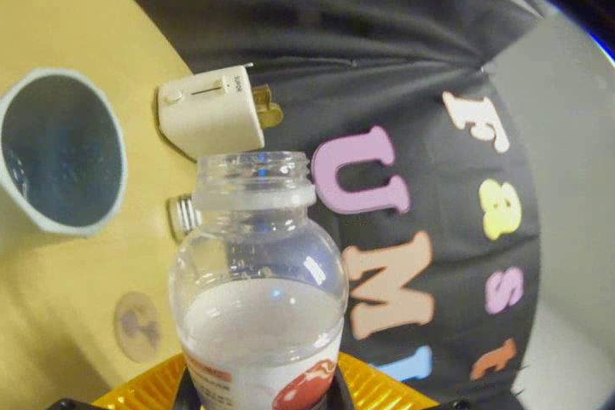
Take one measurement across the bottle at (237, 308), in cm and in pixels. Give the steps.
Physical size ≈ 6.0 cm
Endpoints: (172, 308), (345, 308)
Apparent size = 345 - 172 = 173 px
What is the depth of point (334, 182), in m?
0.83
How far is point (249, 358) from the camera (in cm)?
8.2
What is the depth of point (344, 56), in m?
0.77
